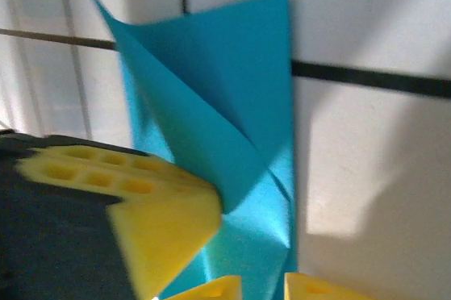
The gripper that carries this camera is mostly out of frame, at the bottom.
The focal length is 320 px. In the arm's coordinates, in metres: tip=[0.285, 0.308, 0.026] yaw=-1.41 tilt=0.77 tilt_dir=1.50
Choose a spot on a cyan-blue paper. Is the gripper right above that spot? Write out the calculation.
Cyan-blue paper: at (207, 75)
Where the gripper would land: (288, 272)
Gap right in the picture ≈ -0.031 m
Gap up in the picture ≈ 0.061 m
Picture right, in the arm's axes = (cos(yaw), sin(yaw)) = (cos(-1.41), sin(-1.41)) = (0.160, -0.987)
Picture up, in the arm's axes = (-sin(yaw), cos(yaw)) = (0.987, 0.160)
Move = gap right × picture right + gap up × picture up = -0.031 × (0.160, -0.987) + 0.061 × (0.987, 0.160) = (0.055, 0.040) m
Goal = tip + move = (0.285, 0.308) + (0.055, 0.040) = (0.340, 0.348) m
Length of the move = √(0.055² + 0.040²) = 0.068 m
Lined up (within 0.02 m)? 0.068 ≥ 0.02, so no
